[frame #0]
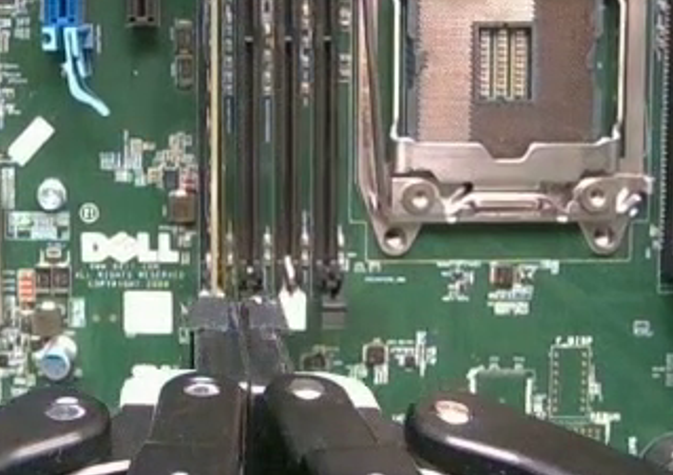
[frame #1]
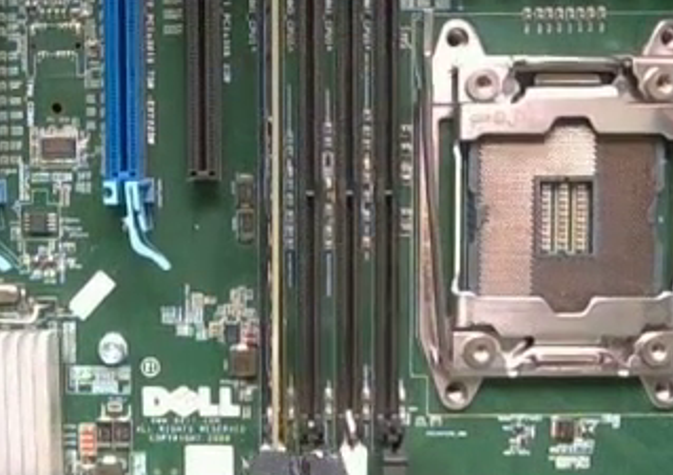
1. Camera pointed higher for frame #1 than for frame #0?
yes
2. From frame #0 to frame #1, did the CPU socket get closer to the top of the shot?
no
